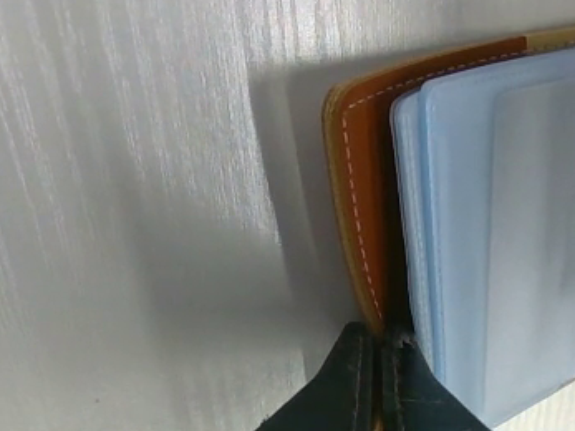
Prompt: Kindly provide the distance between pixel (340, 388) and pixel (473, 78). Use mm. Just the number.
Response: 64

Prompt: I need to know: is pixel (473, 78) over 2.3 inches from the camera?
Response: yes

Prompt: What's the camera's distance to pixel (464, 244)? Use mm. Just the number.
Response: 131

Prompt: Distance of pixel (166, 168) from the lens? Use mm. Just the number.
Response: 122

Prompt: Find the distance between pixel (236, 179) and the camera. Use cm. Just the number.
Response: 12.8

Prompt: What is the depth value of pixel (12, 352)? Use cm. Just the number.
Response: 12.2

